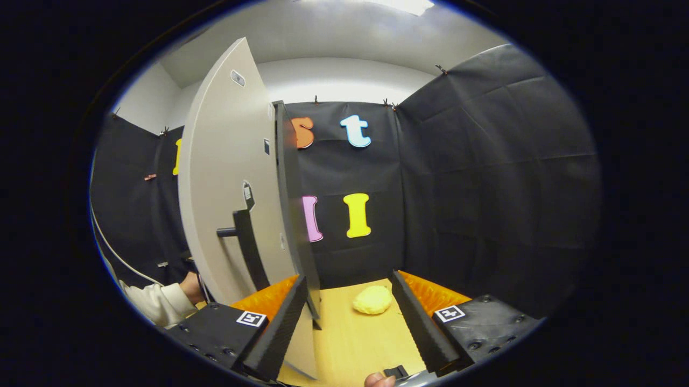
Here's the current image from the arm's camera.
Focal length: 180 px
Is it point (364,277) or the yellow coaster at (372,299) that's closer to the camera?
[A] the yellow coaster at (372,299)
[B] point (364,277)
A
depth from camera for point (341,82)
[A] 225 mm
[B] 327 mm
B
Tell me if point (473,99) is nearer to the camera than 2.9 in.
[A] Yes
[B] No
B
